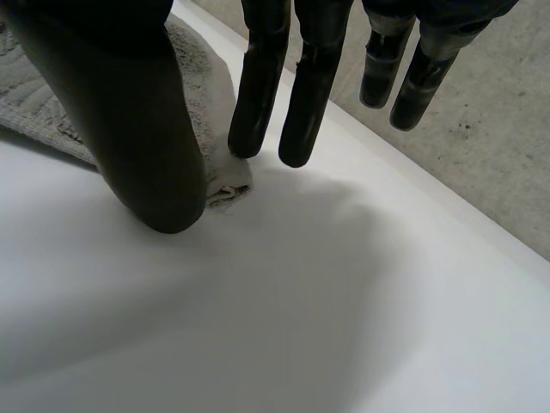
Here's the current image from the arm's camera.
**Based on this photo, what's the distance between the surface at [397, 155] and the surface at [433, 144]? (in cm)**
5

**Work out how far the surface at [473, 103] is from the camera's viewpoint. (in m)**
0.45

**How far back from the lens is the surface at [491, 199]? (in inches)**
17

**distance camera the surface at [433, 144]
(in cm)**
48

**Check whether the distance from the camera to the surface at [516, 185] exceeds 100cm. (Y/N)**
N

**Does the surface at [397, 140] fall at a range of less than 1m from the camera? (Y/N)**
Y

